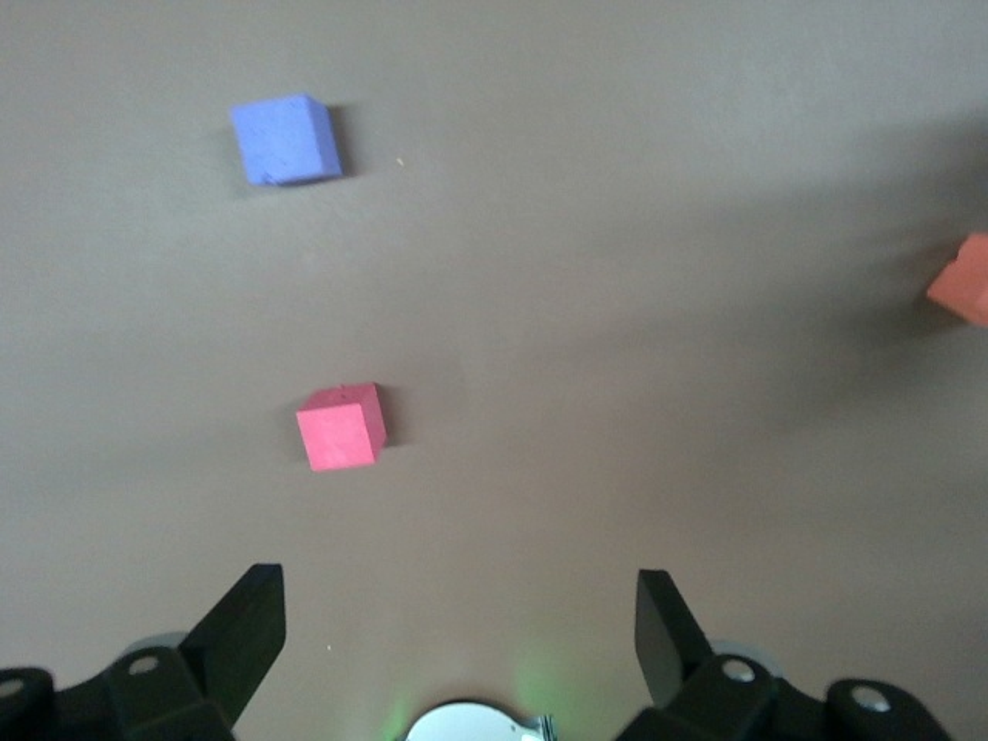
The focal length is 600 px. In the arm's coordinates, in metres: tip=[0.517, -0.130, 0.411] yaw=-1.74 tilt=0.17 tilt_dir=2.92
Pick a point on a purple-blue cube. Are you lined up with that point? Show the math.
Purple-blue cube: at (286, 139)
Going straight down, the gripper lands at: (491, 331)
Gap right in the picture ≈ -0.155 m
Gap up in the picture ≈ 0.166 m
Picture right, in the arm's axes = (cos(yaw), sin(yaw)) = (cos(-1.74), sin(-1.74)) = (-0.168, -0.986)
Picture up, in the arm's axes = (-sin(yaw), cos(yaw)) = (0.986, -0.168)
Move = gap right × picture right + gap up × picture up = -0.155 × (-0.168, -0.986) + 0.166 × (0.986, -0.168) = (0.190, 0.125) m
Goal = tip + move = (0.517, -0.130) + (0.190, 0.125) = (0.707, -0.005) m
Distance to move = √(0.190² + 0.125²) = 0.227 m
Lined up (within 0.02 m)? 0.227 ≥ 0.02, so no
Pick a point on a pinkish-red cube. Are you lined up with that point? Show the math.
Pinkish-red cube: at (341, 423)
Going straight down, the gripper lands at: (491, 331)
Gap right in the picture ≈ -0.134 m
Gap up in the picture ≈ -0.072 m
Picture right, in the arm's axes = (cos(yaw), sin(yaw)) = (cos(-1.74), sin(-1.74)) = (-0.168, -0.986)
Picture up, in the arm's axes = (-sin(yaw), cos(yaw)) = (0.986, -0.168)
Move = gap right × picture right + gap up × picture up = -0.134 × (-0.168, -0.986) + (-0.072) × (0.986, -0.168) = (-0.048, 0.144) m
Goal = tip + move = (0.517, -0.130) + (-0.048, 0.144) = (0.469, 0.014) m
Distance to move = √((-0.048)² + 0.144²) = 0.152 m
Lined up (within 0.02 m)? 0.152 ≥ 0.02, so no
